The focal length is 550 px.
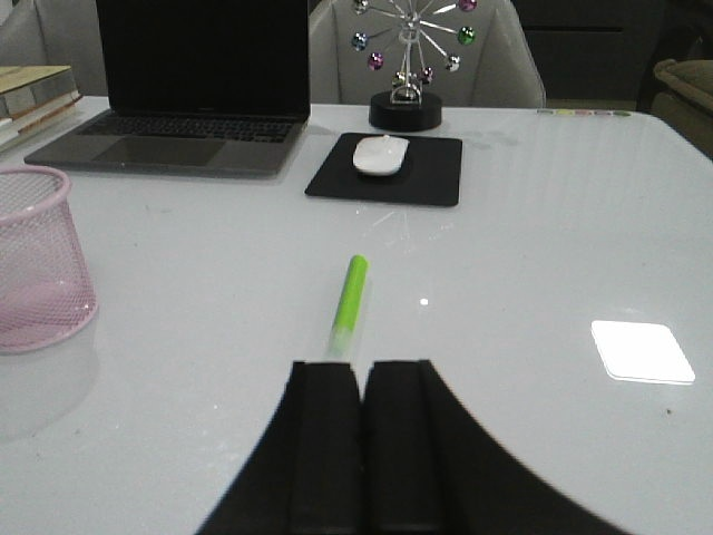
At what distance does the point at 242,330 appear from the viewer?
15.45 inches

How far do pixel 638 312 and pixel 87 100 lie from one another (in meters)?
0.851

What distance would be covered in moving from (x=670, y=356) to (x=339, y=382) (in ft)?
1.124

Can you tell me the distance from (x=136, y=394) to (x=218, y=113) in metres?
0.546

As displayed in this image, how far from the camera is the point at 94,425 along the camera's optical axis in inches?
12.58

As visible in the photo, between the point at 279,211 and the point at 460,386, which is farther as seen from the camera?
the point at 279,211

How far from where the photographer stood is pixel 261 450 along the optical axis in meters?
0.087

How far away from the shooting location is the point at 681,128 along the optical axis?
1371 millimetres

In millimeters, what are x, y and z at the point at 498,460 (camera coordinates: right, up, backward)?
(22, -31, -82)

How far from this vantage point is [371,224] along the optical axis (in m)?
0.530

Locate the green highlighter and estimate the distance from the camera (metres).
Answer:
[347, 303], 0.401 metres

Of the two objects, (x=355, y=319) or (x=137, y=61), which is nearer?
(x=355, y=319)

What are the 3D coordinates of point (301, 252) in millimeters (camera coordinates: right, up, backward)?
(-46, 2, -485)

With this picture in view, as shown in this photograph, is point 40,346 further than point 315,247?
No

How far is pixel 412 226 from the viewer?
1.724 ft

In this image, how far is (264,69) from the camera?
2.542 ft

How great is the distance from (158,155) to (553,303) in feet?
1.571

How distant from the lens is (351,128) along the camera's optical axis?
30.52 inches

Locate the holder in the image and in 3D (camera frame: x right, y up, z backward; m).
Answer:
(35, 260), at (-0.203, -0.004, -0.353)
